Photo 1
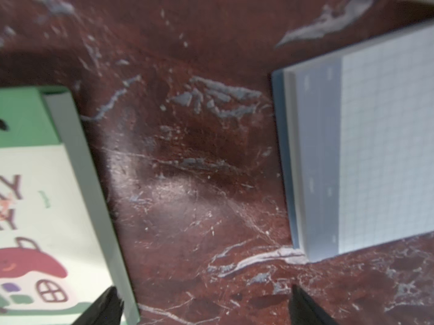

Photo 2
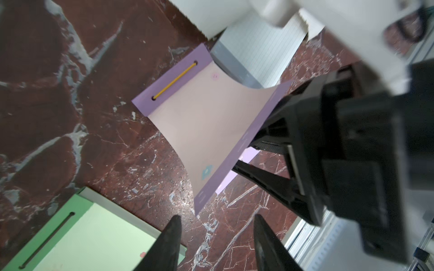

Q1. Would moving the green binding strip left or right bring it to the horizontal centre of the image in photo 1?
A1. right

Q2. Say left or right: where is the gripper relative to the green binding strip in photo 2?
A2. right

